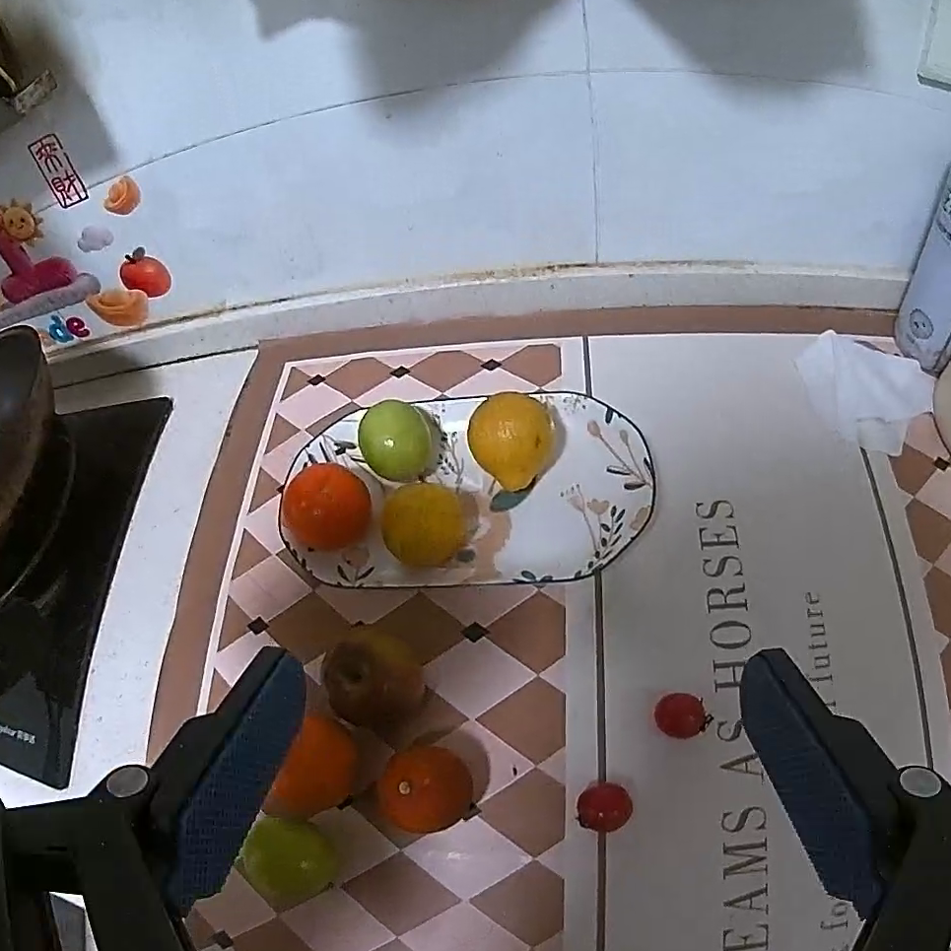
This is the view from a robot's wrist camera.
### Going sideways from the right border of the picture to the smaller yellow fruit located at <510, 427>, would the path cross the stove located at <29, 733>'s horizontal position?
No

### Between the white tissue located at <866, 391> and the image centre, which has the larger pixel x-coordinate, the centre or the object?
The object

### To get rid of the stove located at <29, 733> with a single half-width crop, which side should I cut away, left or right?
Left

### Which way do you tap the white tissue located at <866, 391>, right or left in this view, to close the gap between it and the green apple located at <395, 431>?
Left

